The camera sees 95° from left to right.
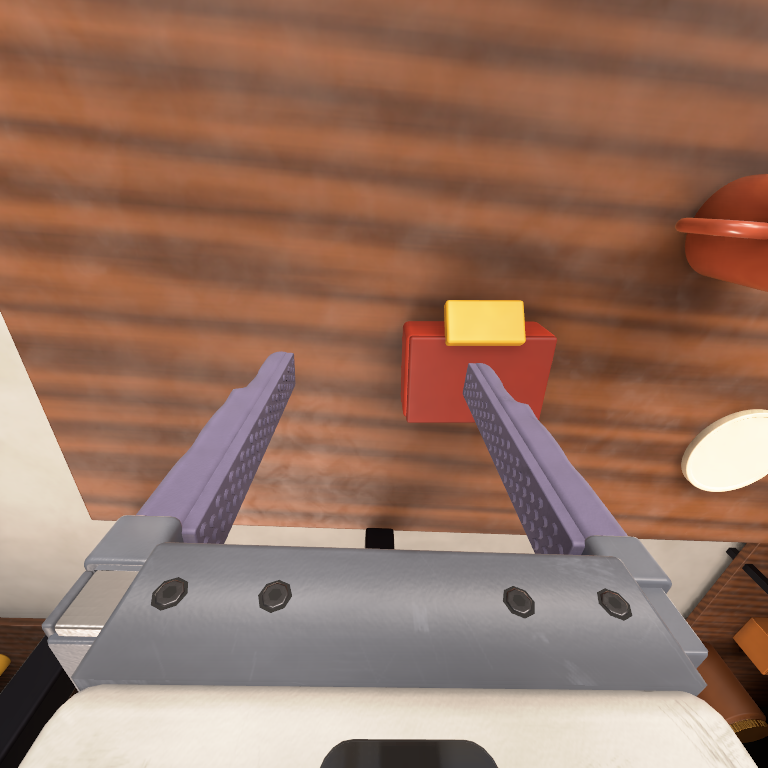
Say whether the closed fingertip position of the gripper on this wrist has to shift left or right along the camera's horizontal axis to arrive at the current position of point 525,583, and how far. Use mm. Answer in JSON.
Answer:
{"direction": "right", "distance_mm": 24}

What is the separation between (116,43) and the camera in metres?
0.260

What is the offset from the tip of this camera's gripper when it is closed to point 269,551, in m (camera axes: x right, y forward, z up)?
(-0.018, -0.110, -0.033)

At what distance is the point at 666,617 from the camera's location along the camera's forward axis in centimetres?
6.4

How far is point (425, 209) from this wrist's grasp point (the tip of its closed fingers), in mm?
214

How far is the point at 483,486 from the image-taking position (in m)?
0.468

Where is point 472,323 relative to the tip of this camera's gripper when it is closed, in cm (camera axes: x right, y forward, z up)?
(7.9, 14.1, 4.8)

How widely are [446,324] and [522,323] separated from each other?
2.63 inches

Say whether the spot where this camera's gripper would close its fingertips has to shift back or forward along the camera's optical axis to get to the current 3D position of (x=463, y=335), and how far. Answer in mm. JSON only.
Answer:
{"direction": "forward", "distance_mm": 140}

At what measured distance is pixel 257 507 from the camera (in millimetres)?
479

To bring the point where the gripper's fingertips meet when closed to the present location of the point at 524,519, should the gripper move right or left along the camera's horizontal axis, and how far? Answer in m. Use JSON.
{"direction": "right", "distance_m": 0.041}

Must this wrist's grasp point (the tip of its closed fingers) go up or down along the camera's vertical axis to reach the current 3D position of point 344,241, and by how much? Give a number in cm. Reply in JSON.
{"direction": "up", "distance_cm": 12.7}

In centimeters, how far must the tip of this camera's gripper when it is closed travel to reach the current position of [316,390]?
24.1

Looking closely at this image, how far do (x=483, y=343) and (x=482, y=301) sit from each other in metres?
0.038

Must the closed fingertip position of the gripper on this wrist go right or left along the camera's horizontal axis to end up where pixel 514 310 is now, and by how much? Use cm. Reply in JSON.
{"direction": "right", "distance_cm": 11.7}

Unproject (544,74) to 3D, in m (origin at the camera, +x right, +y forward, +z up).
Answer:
(0.125, 0.273, 0.240)

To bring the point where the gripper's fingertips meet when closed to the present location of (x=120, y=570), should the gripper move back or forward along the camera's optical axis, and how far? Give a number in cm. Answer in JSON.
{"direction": "back", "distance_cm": 10.6}

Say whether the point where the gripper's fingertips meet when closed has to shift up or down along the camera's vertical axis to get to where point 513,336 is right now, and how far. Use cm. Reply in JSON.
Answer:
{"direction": "up", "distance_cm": 3.7}

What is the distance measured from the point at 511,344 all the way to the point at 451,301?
0.066 metres

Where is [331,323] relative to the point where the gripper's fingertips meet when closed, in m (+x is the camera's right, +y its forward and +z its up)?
(-0.053, 0.193, 0.057)
